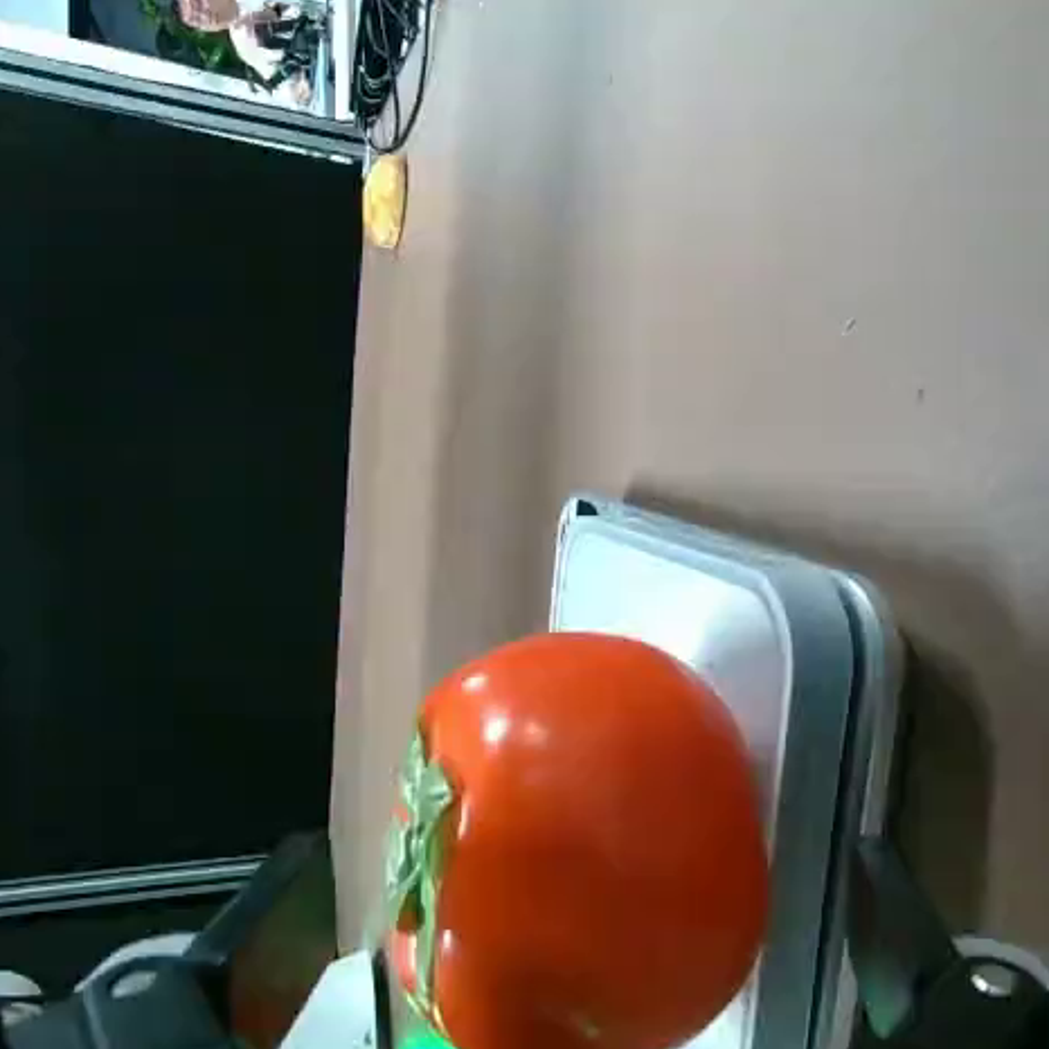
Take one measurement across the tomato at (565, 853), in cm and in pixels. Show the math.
True size ≈ 6.0 cm
Edges: (417, 853), (764, 853)
Apparent size = 764 - 417 = 347 px
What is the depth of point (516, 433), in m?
0.481
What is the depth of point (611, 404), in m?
0.354
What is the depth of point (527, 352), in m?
0.465
